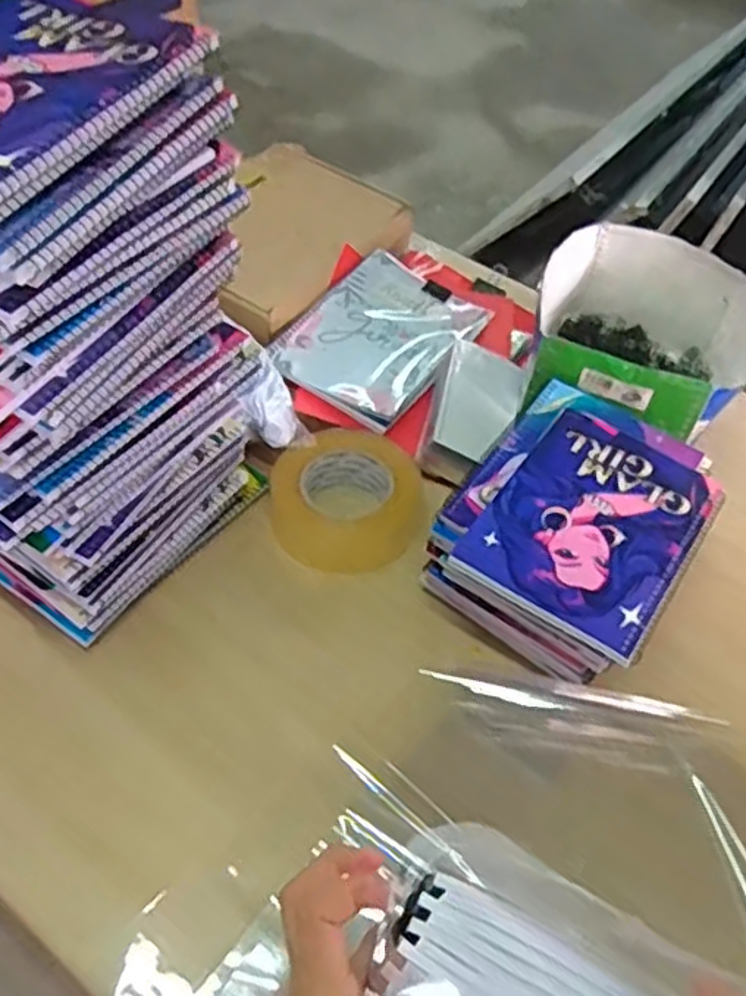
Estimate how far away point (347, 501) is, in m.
0.722
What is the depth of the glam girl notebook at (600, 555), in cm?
64.1
